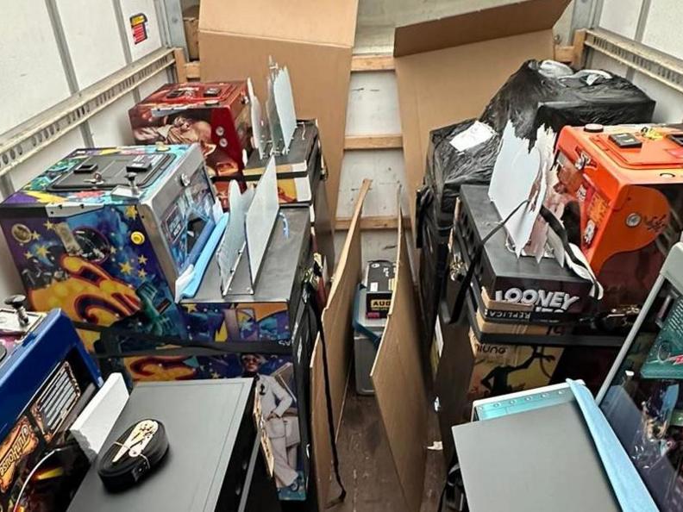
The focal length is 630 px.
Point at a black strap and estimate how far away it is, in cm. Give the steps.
Location: (327, 394)
Edges: (316, 270), (341, 501)
Size in pixels = √((341 - 316)² + (501 - 270)²) = 232 px
Real size ≈ 73.9 cm
Distance from the camera = focal length · real size / size in pixels = 630 · 73.9 / 232 = 200.7 cm
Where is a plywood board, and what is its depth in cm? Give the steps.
Location: (404, 384)
Edges: (401, 222), (407, 509)
Size in pixels = √((407 - 401)² + (509 - 222)²) = 287 px
Real size ≈ 96.8 cm
Distance from the camera = focal length · real size / size in pixels = 630 · 96.8 / 287 = 212.5 cm
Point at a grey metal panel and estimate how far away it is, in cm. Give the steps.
Location: (532, 464)
Edges: (458, 452), (605, 475)
Size in pixels = √((605 - 458)² + (475 - 452)²) = 149 px
Real size ≈ 31.7 cm
Distance from the camera = focal length · real size / size in pixels = 630 · 31.7 / 149 = 134.0 cm
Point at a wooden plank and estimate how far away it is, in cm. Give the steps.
Location: (335, 349)
Edges: (319, 505), (363, 179)
Size in pixels = √((363 - 319)² + (505 - 179)²) = 329 px
Real size ≈ 121.2 cm
Distance from the camera = focal length · real size / size in pixels = 630 · 121.2 / 329 = 232.1 cm
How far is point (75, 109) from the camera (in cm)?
200.6
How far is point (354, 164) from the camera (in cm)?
303.2
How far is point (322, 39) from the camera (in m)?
2.726
